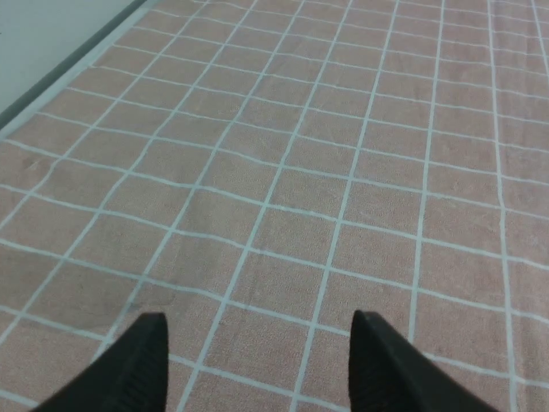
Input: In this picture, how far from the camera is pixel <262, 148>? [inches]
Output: 14.4
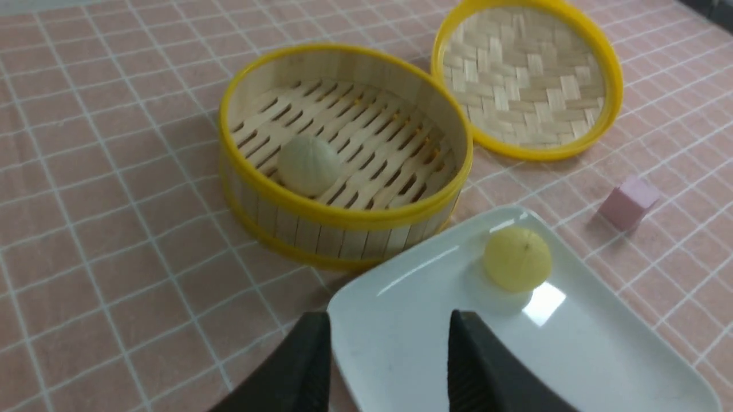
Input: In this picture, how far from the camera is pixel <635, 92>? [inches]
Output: 26.3
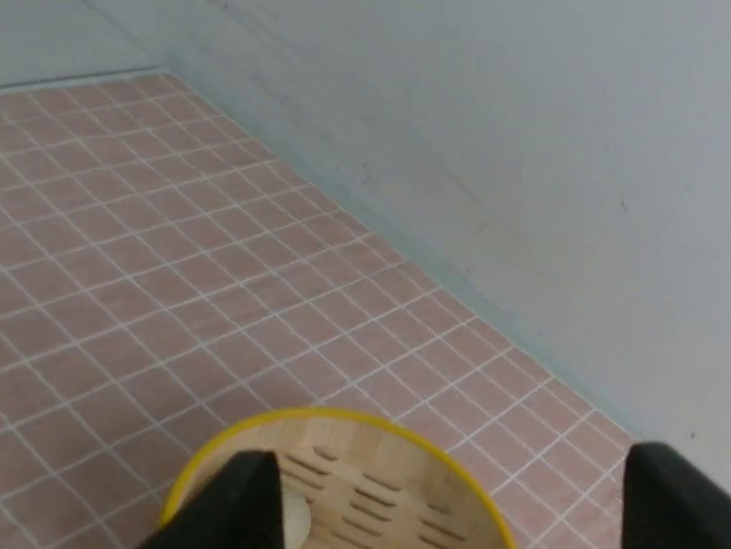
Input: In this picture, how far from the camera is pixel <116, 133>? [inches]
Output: 38.0
